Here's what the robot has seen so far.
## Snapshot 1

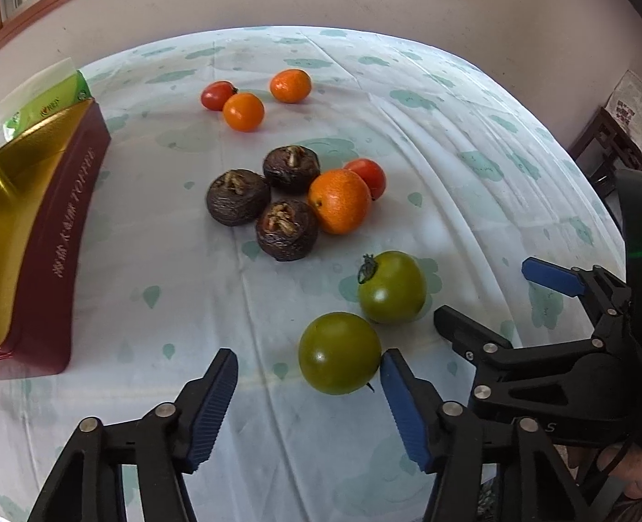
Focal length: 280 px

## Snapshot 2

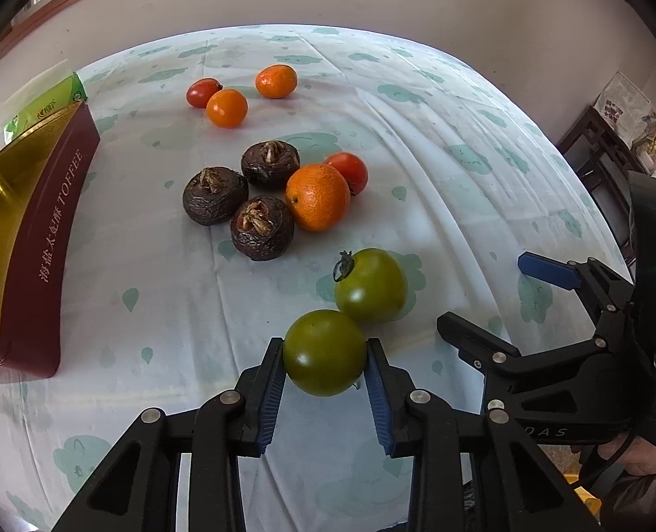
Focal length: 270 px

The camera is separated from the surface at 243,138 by 0.192 meters.
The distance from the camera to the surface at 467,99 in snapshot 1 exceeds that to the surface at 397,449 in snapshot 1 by 0.245 meters.
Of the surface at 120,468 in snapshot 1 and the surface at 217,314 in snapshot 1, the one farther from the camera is the surface at 217,314 in snapshot 1.
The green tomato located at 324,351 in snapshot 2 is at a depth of 0.100 meters.
